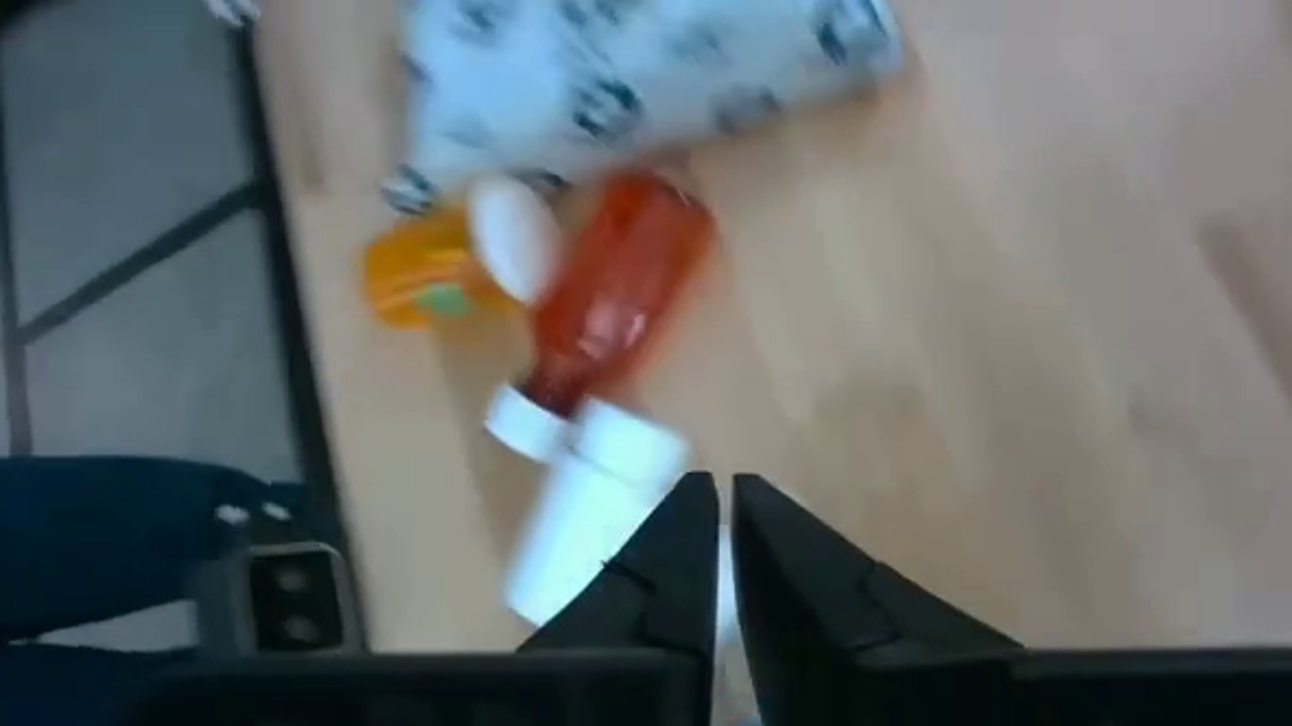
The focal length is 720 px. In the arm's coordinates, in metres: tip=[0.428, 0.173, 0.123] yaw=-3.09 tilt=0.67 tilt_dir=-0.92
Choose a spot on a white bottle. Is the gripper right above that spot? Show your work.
White bottle: pixel (567, 525)
Going straight down, the gripper lands at: (869, 521)
Error right in the picture ≈ -0.079 m
Error up in the picture ≈ -0.001 m
Picture right, in the arm's axes = (cos(yaw), sin(yaw)) = (cos(-3.09), sin(-3.09)) = (-0.999, -0.052)
Picture up, in the arm's axes = (-sin(yaw), cos(yaw)) = (0.052, -0.999)
Move = error right · picture right + error up · picture up = -0.079 · (-0.999, -0.052) + (-0.001) · (0.052, -0.999) = (0.079, 0.005) m
New position = tip + move = (0.428, 0.173) + (0.079, 0.005) = (0.507, 0.178) m
Length of the move = √(0.079² + 0.005²) = 0.079 m
Lined up (within 0.02 m)? 0.079 ≥ 0.02, so no
